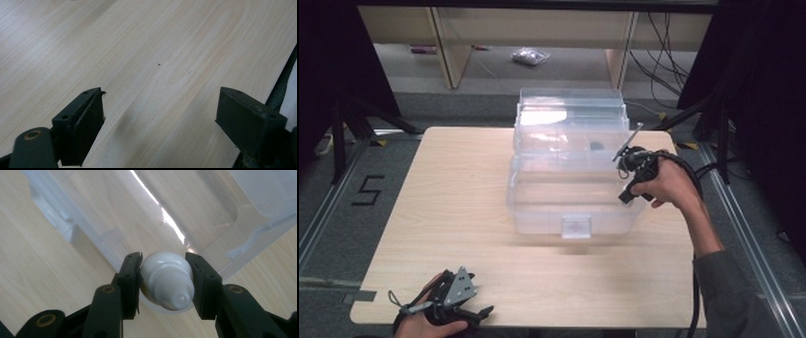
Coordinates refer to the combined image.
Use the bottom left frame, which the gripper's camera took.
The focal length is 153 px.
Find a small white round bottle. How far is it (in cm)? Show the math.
Position in the image: (164, 273)
Edge pixels: (143, 281), (192, 281)
Size in pixels = 192 - 143 = 49 px
Physical size ≈ 2.6 cm
Distance from the camera = focal length × physical size / size in pixels = 153 × 2.6 / 49 = 8.1 cm
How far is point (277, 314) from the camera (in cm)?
25.2
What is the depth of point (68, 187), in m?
0.225
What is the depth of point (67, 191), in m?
0.226
